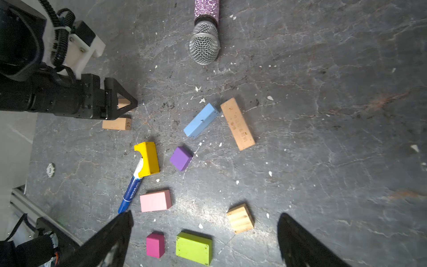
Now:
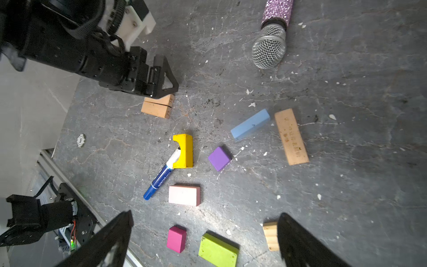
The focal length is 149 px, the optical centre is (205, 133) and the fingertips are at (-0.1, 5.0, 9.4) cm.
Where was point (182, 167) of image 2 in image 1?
[148, 174]
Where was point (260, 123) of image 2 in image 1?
[207, 117]
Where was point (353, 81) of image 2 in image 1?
[281, 62]
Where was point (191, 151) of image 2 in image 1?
[156, 157]
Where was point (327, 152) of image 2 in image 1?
[271, 131]
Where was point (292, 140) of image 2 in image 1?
[238, 127]
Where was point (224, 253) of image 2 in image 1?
[198, 246]
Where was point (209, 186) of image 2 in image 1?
[177, 186]
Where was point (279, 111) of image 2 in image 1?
[224, 102]
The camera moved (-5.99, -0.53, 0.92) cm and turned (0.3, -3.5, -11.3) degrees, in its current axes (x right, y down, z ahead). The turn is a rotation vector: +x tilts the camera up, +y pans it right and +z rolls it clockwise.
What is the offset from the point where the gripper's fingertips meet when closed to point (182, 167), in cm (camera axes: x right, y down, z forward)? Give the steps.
In image 1: (148, 174)
Lens distortion: small
Corrected for the turn = (148, 174) rotated by (-0.3, 3.5, 11.3) degrees = (151, 163)
Parallax in x = 151 - 182 = -31 px
Pixels from centre = 151 - 205 = -54 px
Depth = (focal length * move right - pixels from centre * move ahead) / parallax = (149 * (-5.99) - (-54) * 0.92) / (-31) = (-892.51 - (-49.68)) / (-31) = -842.83 / (-31) = 27.2 cm
Right of the camera: about -4.1 cm
Down from the camera: about 5.7 cm
From the fingertips = (right, down, depth) - fingertips = (-4.1, 5.7, 27.2) - (-0.1, 5.0, 9.4) = (-4.0, 0.7, 17.8) cm
Between the fingers? no
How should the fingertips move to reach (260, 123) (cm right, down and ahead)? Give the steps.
In image 1: (207, 117)
Lens distortion: small
Corrected for the turn = (207, 117) rotated by (-0.3, 3.5, 11.3) degrees = (219, 119)
Parallax in x = 219 - 260 = -41 px
Pixels from centre = 219 - 205 = 14 px
Depth = (focal length * move right - pixels from centre * move ahead) / parallax = (149 * (-5.99) - 14 * 0.92) / (-41) = (-892.51 - 12.88) / (-41) = -905.39 / (-41) = 22.1 cm
Right of the camera = (x - centre x) * depth / focal length = (260 - 205) * 22.1 / 149 = 8.2 cm
Down from the camera = (y - centre y) * depth / focal length = (123 - 133) * 22.1 / 149 = -1.5 cm
From the fingertips = (right, down, depth) - fingertips = (8.2, -1.5, 22.1) - (-0.1, 5.0, 9.4) = (8.3, -6.5, 12.7) cm
Between the fingers? no
